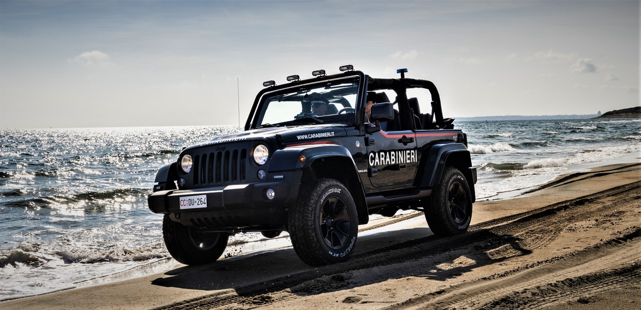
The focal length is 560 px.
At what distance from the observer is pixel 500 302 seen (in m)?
3.63

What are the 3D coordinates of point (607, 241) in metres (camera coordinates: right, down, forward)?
(2.77, 0.83, 5.39)

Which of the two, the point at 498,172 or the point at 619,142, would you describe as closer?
the point at 498,172

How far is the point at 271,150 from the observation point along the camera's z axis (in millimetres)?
5027

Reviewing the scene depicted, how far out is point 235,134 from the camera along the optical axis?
5.63m

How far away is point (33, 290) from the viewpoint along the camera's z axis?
5.65m

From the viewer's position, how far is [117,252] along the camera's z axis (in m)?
7.70

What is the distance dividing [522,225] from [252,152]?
153 inches

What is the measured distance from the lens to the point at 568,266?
4.59 metres

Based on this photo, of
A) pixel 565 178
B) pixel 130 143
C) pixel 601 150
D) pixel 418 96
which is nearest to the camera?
pixel 418 96

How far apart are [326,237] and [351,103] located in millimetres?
1610

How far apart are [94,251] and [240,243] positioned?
6.71ft

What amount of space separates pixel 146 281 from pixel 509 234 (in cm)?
405

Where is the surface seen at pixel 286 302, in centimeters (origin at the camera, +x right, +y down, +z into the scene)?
(-25, 105, 399)

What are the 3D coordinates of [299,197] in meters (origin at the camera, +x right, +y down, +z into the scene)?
(-0.19, 0.38, 5.04)

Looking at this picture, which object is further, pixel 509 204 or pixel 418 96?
pixel 509 204

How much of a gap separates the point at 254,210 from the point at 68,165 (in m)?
30.1

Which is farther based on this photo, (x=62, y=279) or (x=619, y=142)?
(x=619, y=142)

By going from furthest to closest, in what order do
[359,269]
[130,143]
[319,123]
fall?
[130,143] → [319,123] → [359,269]

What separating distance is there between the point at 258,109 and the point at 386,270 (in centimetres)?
299

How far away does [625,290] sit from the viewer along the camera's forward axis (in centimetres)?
376

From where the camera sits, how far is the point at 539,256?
5.05 m

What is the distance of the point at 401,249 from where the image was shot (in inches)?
234
